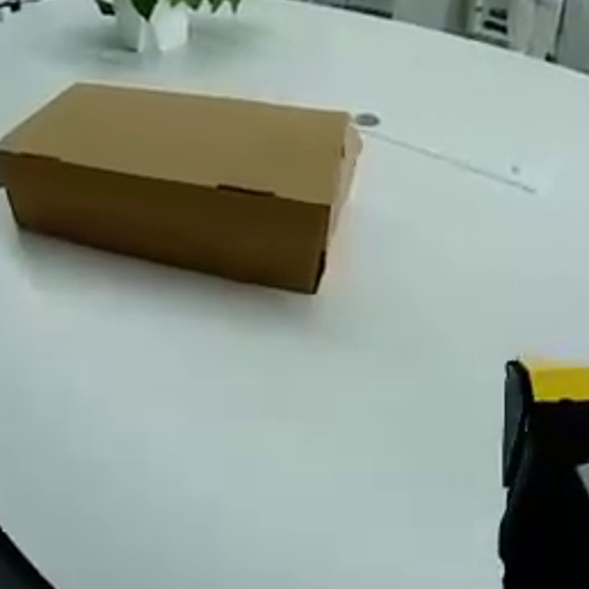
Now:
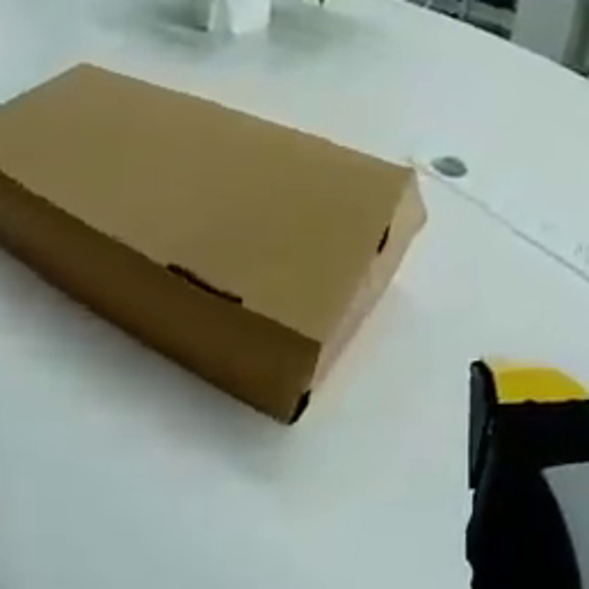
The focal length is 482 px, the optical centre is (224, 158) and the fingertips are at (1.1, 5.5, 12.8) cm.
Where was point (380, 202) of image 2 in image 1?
[332, 131]
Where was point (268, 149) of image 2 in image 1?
[242, 114]
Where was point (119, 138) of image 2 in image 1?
[140, 126]
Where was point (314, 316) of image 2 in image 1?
[321, 193]
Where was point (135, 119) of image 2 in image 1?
[145, 114]
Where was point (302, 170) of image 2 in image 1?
[275, 123]
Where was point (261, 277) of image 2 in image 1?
[275, 181]
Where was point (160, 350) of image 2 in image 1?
[198, 269]
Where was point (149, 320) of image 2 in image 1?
[189, 247]
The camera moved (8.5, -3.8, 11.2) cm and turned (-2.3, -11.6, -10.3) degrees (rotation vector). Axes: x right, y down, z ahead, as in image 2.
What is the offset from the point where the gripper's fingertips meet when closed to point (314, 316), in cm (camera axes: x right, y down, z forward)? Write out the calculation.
Same point in image 1: (321, 193)
Lens distortion: small
Without the rotation = (321, 193) rotated by (2.3, 11.6, 10.3) degrees = (421, 202)
Disparity in y = 202 - 316 = -114 px
Pixels from centre = 202 - 158 = 44 px
Depth = (focal length * move down - pixels from centre * move ahead) / disparity = (482 * (-3.8) - 44 * 11.2) / (-114) = (-1831.6 - 492.8) / (-114) = -2324.4 / (-114) = 20.4 cm
Right of the camera ~ 4.0 cm
Down from the camera ~ 7.0 cm
Offset = (right, down, depth) - fingertips = (4.0, 7.0, 20.4) - (1.1, 5.5, 12.8) = (2.9, 1.5, 7.6) cm
Between the fingers? no
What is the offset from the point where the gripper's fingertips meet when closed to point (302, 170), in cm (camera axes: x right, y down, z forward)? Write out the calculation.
Same point in image 1: (275, 123)
Lens distortion: small
Without the rotation = (275, 123) rotated by (2.3, 11.6, 10.3) degrees = (385, 121)
Disparity in x = 385 - 302 = 83 px
Pixels from centre = 385 - 224 = 161 px
Depth = (focal length * move right - pixels from centre * move ahead) / disparity = (482 * 8.5 - 161 * 11.2) / 83 = (4097 - 1803.2) / 83 = 2293.8 / 83 = 27.6 cm
Right of the camera = (x - centre x) * depth / focal length = (302 - 224) * 27.6 / 482 = 4.5 cm
Down from the camera = (y - centre y) * depth / focal length = (170 - 158) * 27.6 / 482 = 0.7 cm
Offset = (right, down, depth) - fingertips = (4.5, 0.7, 27.6) - (1.1, 5.5, 12.8) = (3.4, -4.8, 14.8) cm
Between the fingers? no
